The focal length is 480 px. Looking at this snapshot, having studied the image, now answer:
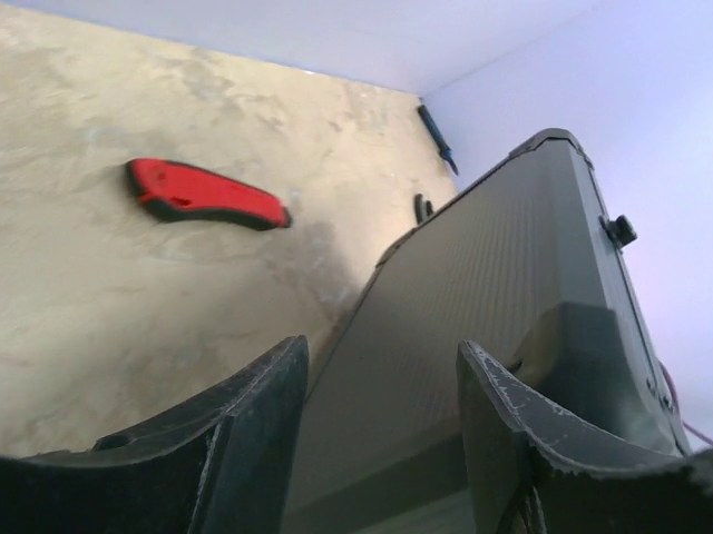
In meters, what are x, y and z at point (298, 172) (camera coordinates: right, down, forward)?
(-0.057, -0.094, 0.489)

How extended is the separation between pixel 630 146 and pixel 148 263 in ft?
2.80

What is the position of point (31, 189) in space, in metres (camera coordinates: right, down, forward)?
(-0.170, -0.041, 0.270)

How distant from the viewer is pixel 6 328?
23.9cm

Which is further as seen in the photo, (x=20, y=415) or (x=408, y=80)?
(x=408, y=80)

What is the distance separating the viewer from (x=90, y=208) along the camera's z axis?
29.4 cm

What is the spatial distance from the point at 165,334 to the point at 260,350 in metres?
0.08

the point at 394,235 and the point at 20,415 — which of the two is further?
the point at 394,235

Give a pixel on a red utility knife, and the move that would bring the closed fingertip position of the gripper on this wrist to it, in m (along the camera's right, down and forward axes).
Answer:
(207, 195), offset (-0.110, -0.075, 0.197)

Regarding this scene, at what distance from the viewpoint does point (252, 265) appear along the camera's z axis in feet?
1.28

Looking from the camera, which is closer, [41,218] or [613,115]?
[41,218]

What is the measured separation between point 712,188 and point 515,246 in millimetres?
799

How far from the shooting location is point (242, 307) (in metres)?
0.37

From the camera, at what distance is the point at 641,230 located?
0.86 m

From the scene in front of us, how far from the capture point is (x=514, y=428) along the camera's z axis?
0.253ft

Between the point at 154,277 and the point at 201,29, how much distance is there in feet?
0.71

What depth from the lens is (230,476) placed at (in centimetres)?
8.5

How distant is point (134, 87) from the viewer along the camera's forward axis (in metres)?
0.35
